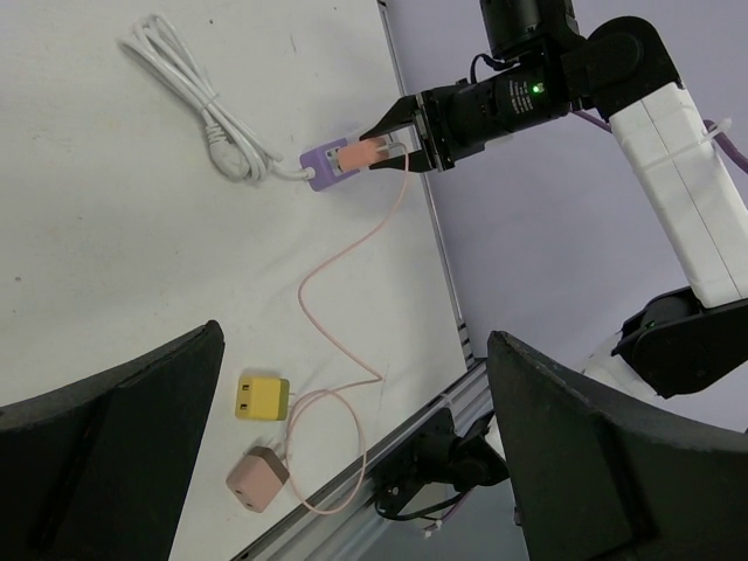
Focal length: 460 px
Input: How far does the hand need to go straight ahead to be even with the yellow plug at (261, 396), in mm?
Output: 112 millimetres
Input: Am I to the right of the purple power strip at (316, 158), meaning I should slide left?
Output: yes
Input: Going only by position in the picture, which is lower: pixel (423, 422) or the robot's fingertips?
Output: pixel (423, 422)
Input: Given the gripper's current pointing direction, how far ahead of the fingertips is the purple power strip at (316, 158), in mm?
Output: 389 millimetres
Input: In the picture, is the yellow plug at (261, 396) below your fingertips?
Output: yes
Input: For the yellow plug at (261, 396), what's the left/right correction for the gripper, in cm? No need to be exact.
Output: 10 centimetres to the left
